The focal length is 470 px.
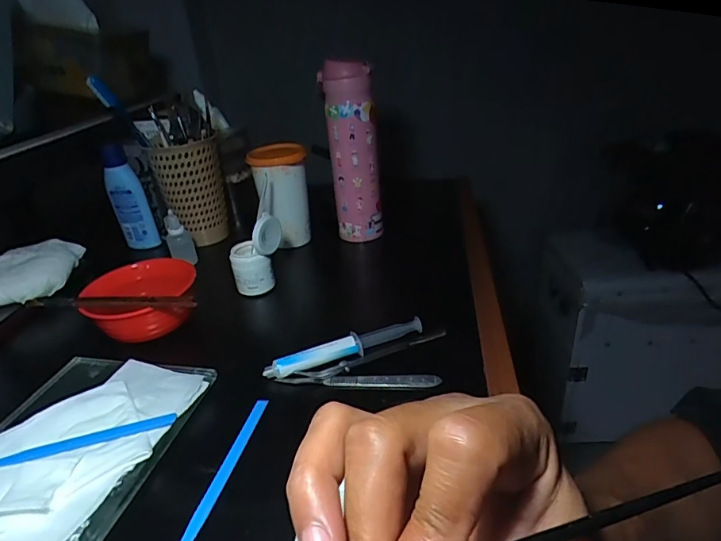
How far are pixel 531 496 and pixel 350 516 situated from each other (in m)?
0.060

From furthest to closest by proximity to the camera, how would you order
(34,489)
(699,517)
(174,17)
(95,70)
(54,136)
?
(174,17) > (95,70) > (54,136) > (34,489) > (699,517)

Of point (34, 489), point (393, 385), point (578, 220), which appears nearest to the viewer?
point (34, 489)

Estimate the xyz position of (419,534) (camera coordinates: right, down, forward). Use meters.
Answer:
(0.017, 0.075, 0.133)

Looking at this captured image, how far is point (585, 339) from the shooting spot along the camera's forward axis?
1.062m

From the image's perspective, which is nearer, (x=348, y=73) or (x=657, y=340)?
(x=348, y=73)

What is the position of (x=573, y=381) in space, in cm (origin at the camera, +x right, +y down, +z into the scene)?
(51.4, 26.9, 112.9)

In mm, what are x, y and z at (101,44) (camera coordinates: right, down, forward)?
(-341, -298, 617)

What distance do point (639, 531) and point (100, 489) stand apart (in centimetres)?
31.4

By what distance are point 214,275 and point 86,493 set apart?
36.0 cm

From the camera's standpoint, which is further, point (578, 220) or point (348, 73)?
point (578, 220)

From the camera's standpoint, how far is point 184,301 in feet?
1.388

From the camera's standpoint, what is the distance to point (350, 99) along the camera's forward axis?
1.774 ft

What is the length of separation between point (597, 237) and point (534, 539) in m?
1.056

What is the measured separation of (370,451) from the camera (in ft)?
0.477

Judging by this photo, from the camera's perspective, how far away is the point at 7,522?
0.288 metres

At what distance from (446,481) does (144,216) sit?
24.30 inches

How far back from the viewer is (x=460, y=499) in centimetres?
12.9

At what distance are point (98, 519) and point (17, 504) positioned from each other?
0.167 ft

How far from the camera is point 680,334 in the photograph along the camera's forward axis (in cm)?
102.9

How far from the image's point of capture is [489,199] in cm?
100.5

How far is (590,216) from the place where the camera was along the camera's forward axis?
44.05 inches

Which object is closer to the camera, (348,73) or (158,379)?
(158,379)
